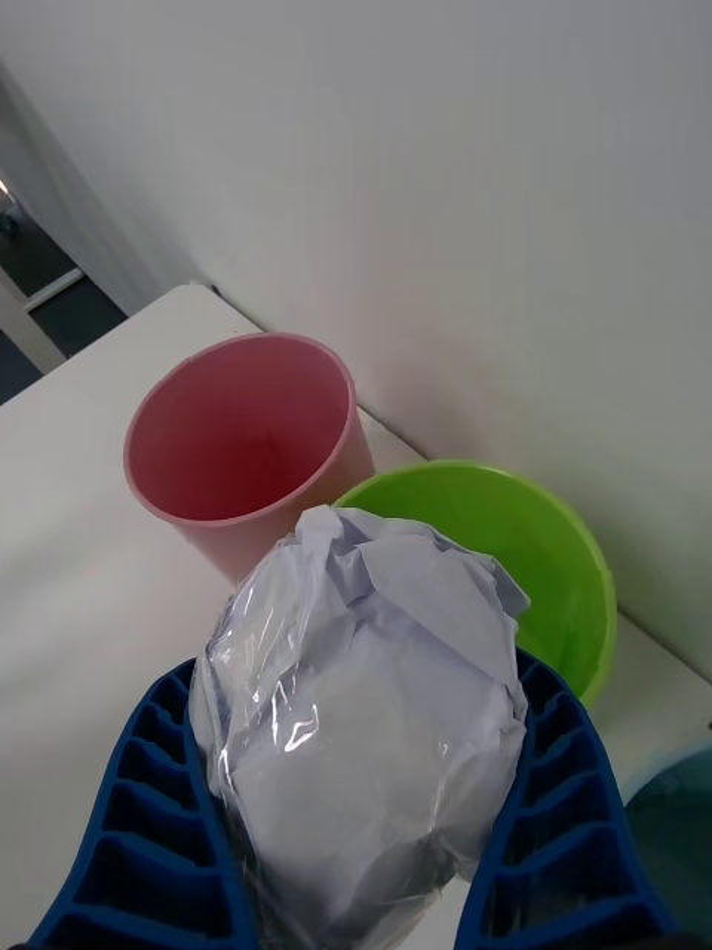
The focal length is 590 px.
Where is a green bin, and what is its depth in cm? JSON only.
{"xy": [548, 555], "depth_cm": 35.1}
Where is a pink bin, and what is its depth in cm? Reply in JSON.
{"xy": [238, 437], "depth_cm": 51.3}
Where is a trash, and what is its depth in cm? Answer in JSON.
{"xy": [371, 711], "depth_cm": 9.4}
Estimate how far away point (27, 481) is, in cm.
73.4
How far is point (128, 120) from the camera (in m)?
0.727
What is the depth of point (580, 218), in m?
0.282
